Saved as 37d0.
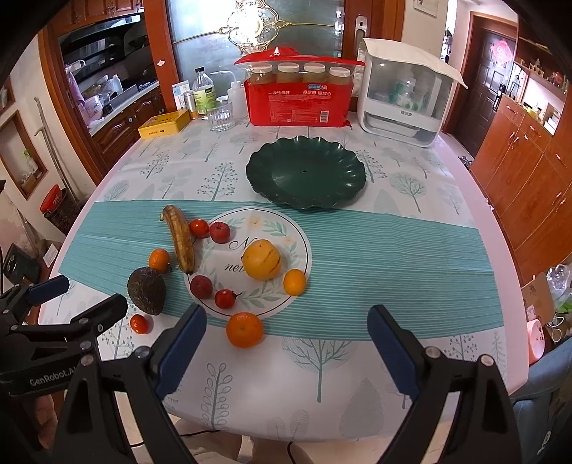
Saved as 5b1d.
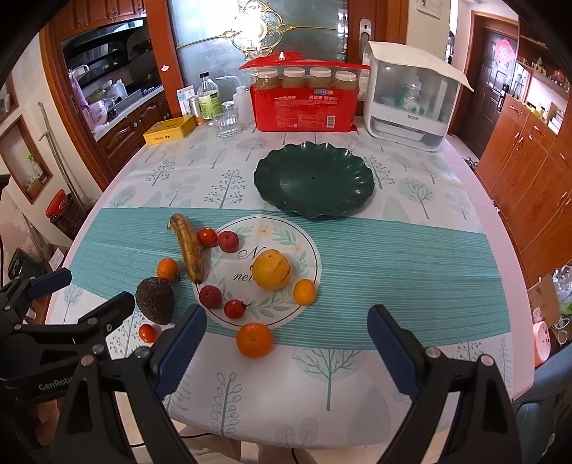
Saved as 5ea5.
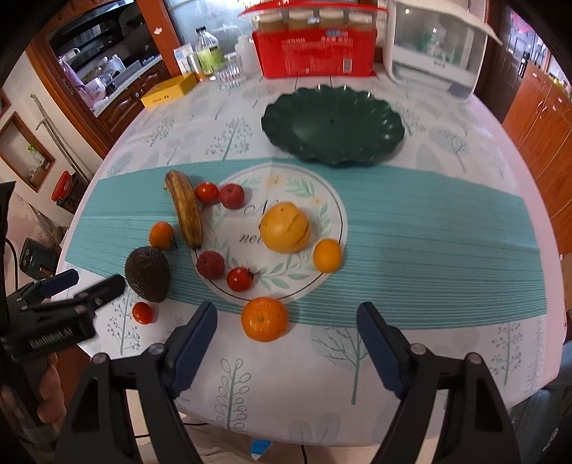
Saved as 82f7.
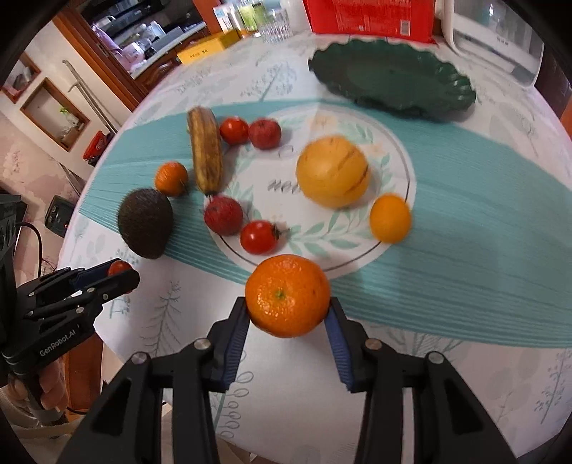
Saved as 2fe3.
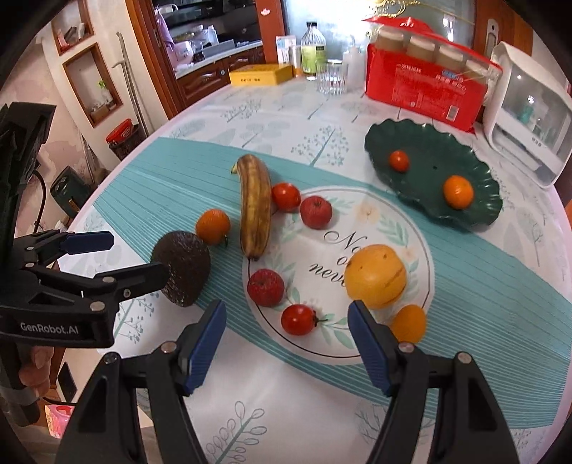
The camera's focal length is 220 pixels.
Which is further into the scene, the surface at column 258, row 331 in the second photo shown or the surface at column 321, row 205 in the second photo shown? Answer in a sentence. The surface at column 321, row 205 in the second photo shown is more distant.
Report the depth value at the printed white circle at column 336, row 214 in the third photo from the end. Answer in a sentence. The camera is 0.264 m from the printed white circle at column 336, row 214 in the third photo from the end.
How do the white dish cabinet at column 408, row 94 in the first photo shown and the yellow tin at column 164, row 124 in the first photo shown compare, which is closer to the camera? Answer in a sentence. The closer one is the white dish cabinet.
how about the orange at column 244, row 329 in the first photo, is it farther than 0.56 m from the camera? no
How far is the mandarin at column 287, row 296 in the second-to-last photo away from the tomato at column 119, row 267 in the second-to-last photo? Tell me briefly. Close to 0.158 m.
